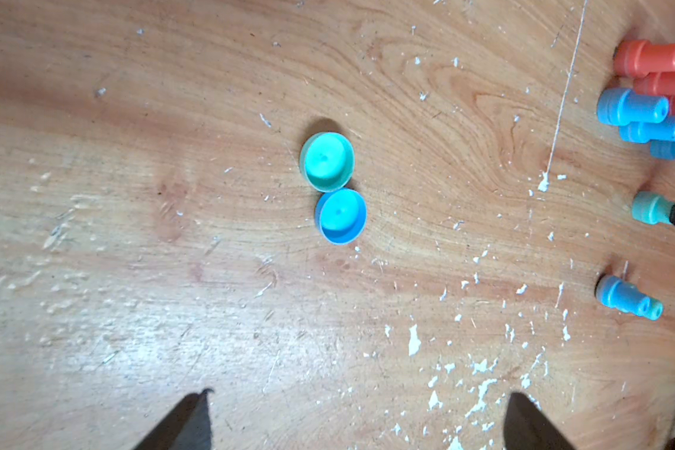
the blue cap located at (340, 217) separation from fingertips: 11.3 centimeters
TCP delta to the teal cap located at (328, 160): left 1.2 centimeters, up 1.2 centimeters, forward 11.5 centimeters
